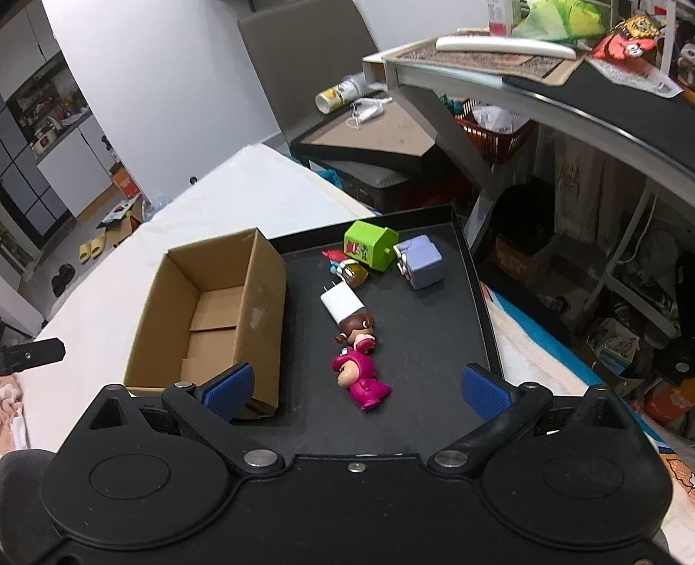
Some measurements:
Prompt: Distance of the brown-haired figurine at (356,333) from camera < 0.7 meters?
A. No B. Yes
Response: B

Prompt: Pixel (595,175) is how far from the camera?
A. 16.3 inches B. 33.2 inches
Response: A

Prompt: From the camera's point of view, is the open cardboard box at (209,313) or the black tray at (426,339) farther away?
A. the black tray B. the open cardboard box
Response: B

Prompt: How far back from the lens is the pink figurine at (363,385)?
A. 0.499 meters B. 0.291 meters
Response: B

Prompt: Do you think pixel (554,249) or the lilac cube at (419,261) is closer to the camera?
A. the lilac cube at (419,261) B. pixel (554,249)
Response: A

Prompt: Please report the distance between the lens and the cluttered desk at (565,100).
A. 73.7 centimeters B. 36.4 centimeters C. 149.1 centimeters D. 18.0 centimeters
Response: D

